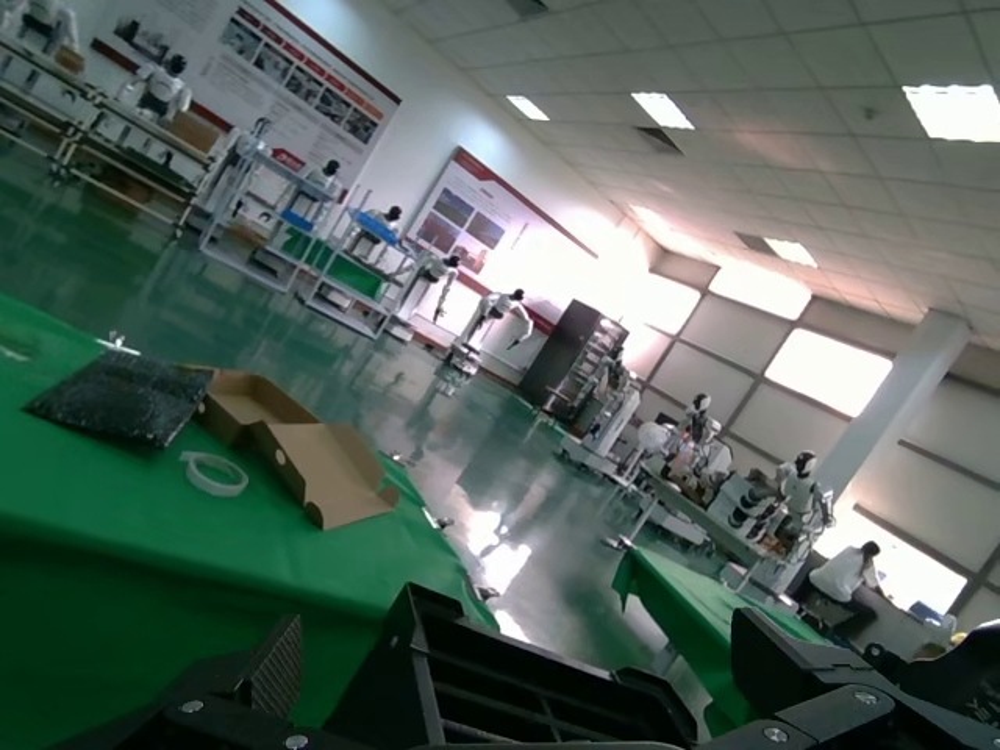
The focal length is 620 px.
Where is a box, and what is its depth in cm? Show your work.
Pixel: (332, 472)
Edges: (214, 371), (377, 514)
Size in the image = √((377 − 214)² + (514 − 371)²) = 217 px
Physical size ≈ 41.1 cm
Depth = focal length × physical size ÷ size in the image = 620 × 41.1 ÷ 217 = 117.4 cm
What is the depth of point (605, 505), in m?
6.407
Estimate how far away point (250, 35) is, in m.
7.000
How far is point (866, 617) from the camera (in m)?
6.330
